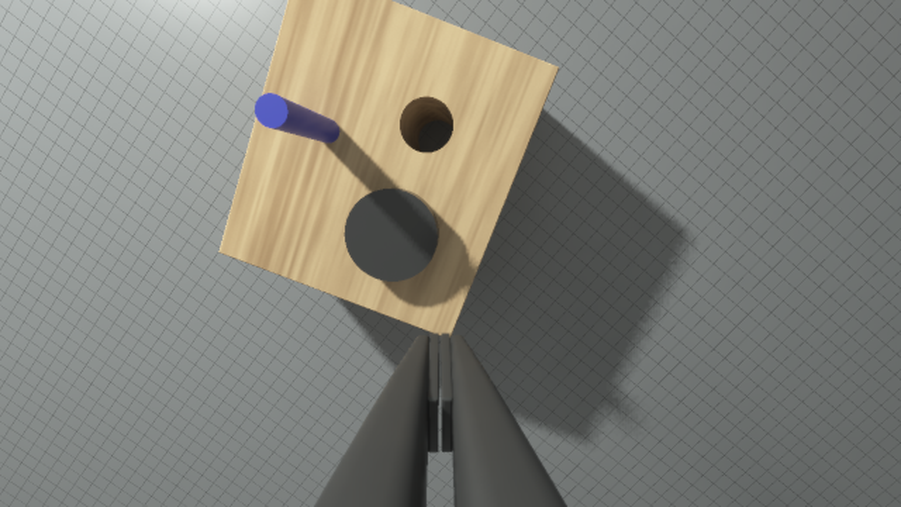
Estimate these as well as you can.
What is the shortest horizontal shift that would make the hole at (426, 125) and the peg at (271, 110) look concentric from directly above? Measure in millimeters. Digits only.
49
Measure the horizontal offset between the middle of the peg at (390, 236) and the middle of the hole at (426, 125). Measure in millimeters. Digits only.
56
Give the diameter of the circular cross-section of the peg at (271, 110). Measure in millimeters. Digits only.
12
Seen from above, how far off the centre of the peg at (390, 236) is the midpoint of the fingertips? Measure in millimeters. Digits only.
37
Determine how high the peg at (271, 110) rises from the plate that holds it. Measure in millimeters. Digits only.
59
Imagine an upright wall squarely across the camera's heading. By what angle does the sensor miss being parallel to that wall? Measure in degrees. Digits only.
80
